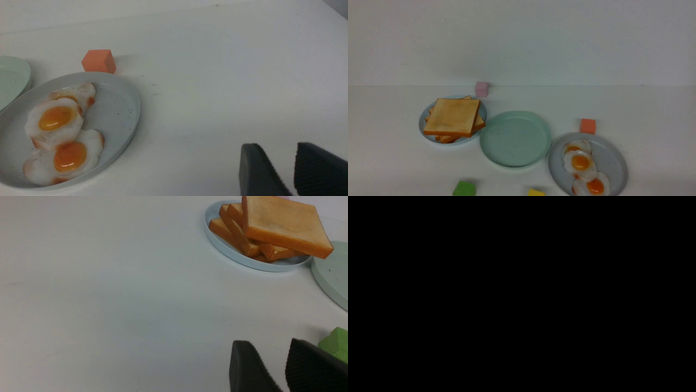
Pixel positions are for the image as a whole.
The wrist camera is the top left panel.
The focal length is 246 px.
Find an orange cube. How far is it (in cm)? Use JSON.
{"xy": [98, 61], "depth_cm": 36.6}
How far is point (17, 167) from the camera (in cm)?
28.2
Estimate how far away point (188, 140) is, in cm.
28.9
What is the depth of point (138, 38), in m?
0.470
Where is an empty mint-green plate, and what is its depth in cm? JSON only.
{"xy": [12, 76], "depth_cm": 41.1}
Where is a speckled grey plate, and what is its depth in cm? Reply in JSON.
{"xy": [119, 100], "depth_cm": 34.7}
